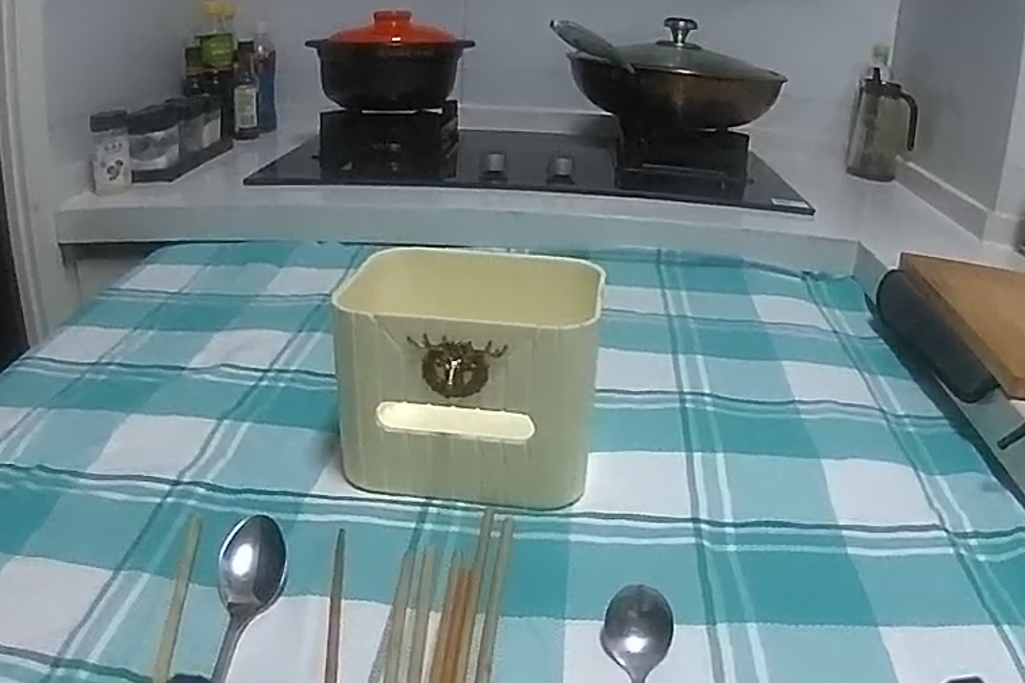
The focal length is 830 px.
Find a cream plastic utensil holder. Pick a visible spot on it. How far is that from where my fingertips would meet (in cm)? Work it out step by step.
Where the fingertips would meet: at (581, 663), depth: about 12.9 cm
Cream plastic utensil holder: at (464, 356), depth: about 46.6 cm
Forward = object depth - fingertip depth = 46.6 - 12.9 = 33.7 cm
Right of the fingertips: about -6.3 cm
Down from the fingertips: about -8.0 cm
Distance = sqrt(forward^2 + right^2 + down^2) = sqrt(33.7^2 + (-6.3)^2 + (-8.0)^2) = 35.2 cm
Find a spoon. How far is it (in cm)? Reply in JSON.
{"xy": [637, 624], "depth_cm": 40.5}
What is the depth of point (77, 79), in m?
0.891
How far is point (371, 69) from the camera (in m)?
1.053
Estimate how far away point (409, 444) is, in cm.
50.0
